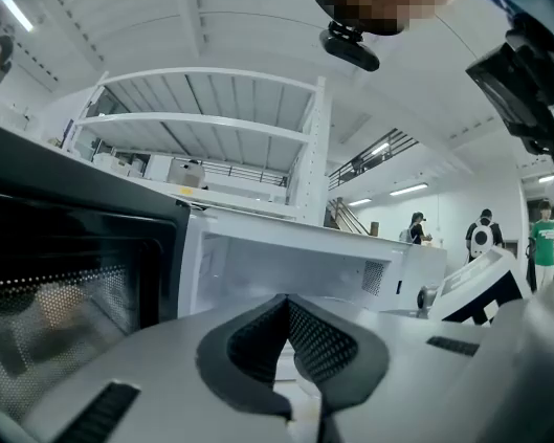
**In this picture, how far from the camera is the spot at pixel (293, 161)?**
Roughly 1.13 m.

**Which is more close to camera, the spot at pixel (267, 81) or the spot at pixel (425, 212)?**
The spot at pixel (267, 81) is nearer.

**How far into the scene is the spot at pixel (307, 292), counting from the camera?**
Roughly 0.45 m from the viewpoint.

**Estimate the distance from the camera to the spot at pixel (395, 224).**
I'd estimate 3.91 m.

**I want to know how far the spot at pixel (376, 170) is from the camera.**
Looks like 3.54 m.

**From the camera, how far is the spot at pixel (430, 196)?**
3.00 m, roughly.

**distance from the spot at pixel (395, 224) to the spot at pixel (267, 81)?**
Just about 4.77 m.

